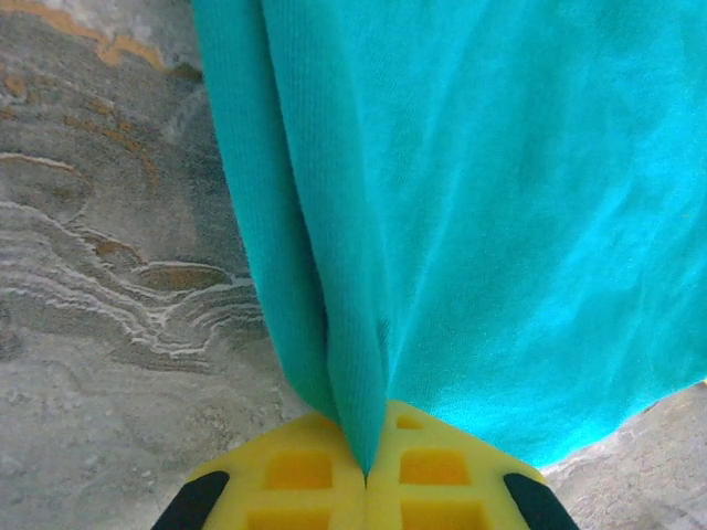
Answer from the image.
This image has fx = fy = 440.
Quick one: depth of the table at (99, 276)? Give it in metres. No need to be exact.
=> Around 0.07m.
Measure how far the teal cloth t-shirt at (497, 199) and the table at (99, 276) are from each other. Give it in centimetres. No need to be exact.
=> 10cm or so.
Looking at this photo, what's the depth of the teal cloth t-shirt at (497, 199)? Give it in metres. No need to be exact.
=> Somewhere near 0.12m.
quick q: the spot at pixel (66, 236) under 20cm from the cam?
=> Yes
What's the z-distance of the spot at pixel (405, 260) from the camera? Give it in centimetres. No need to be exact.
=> Its depth is about 10cm.
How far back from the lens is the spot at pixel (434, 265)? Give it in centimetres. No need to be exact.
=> It's 11cm away.
